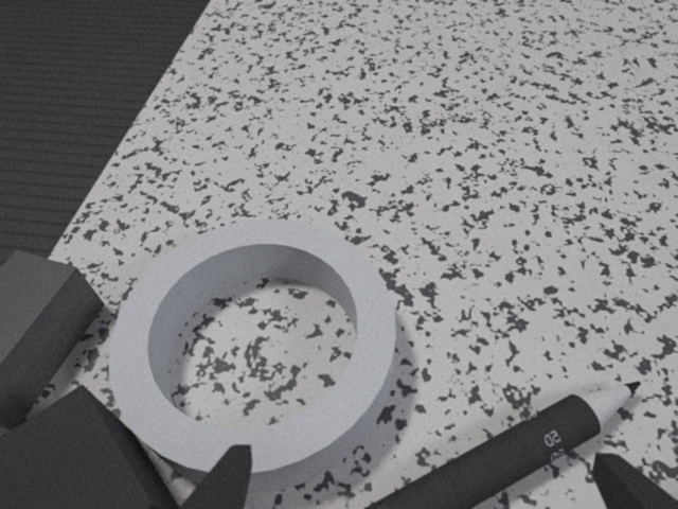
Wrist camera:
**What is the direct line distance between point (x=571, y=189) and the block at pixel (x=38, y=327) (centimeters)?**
The distance is about 24.2 cm.

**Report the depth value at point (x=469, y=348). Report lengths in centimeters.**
I'd say 20.4 cm.

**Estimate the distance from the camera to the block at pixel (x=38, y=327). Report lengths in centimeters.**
Maybe 19.1 cm.

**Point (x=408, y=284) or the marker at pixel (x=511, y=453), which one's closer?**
The marker at pixel (x=511, y=453) is closer.

